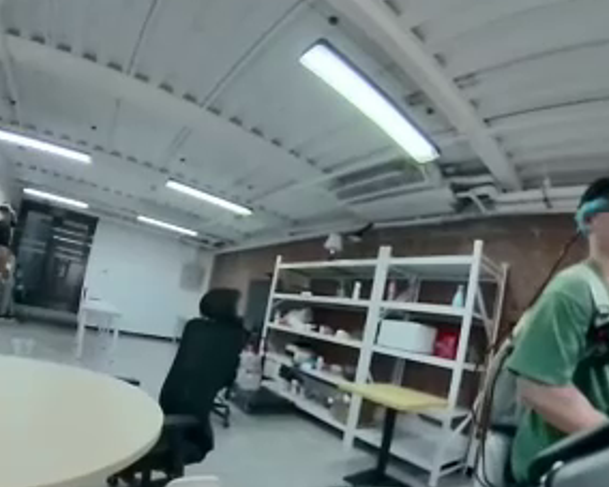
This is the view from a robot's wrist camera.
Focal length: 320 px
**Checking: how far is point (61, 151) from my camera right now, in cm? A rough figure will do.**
313 cm

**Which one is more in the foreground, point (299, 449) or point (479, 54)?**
point (479, 54)

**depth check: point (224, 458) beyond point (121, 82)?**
no

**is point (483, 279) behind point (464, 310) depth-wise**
yes

